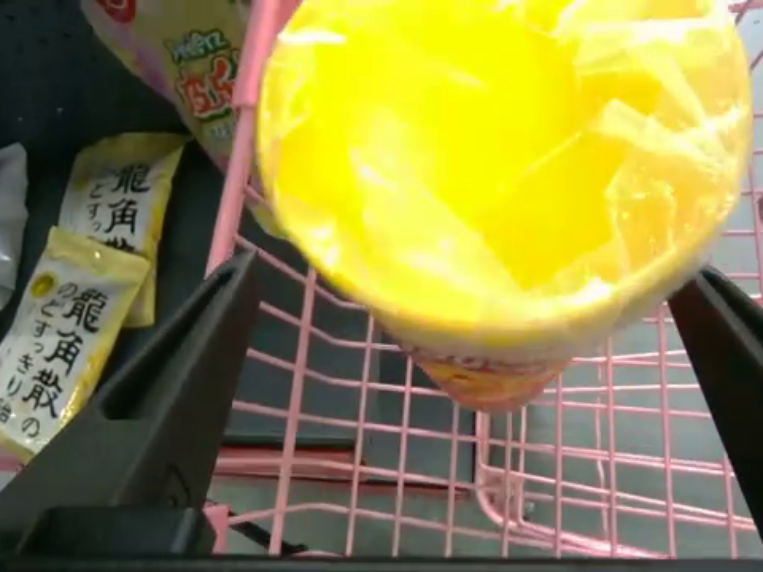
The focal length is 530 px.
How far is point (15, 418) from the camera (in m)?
0.440
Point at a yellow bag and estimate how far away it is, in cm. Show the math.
Location: (46, 366)
Edges: (8, 447), (102, 245)
Apparent size = √((102 - 8)² + (447 - 245)²) = 223 px
True size ≈ 18.4 cm
Distance from the camera = focal length · true size / apparent size = 530 · 18.4 / 223 = 43.7 cm
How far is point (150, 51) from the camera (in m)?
0.324
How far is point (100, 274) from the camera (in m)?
0.465
